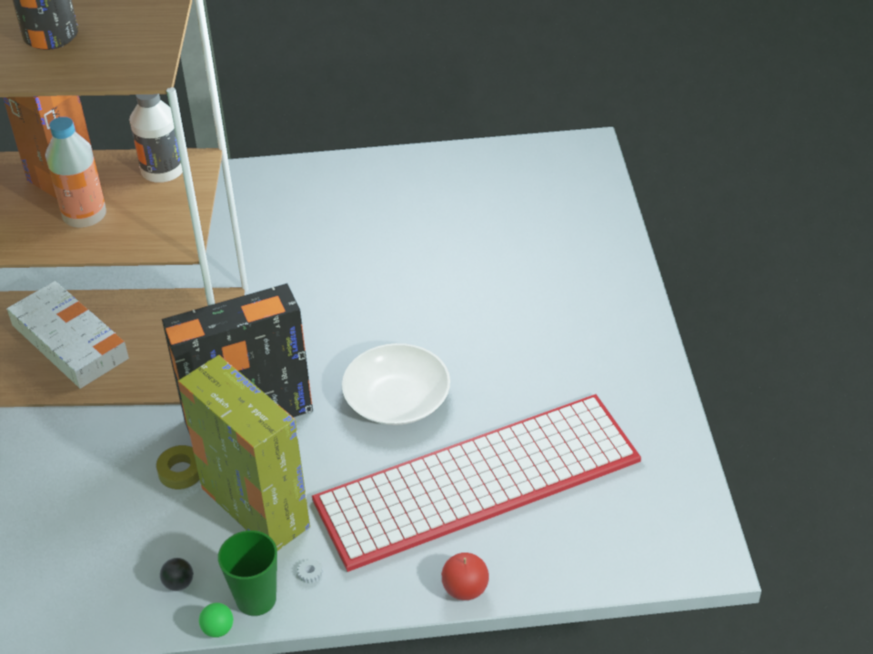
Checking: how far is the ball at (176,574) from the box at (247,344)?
0.32 meters.
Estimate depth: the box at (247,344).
1.93 meters.
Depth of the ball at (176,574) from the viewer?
1.83 meters.
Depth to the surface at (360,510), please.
1.92 meters.
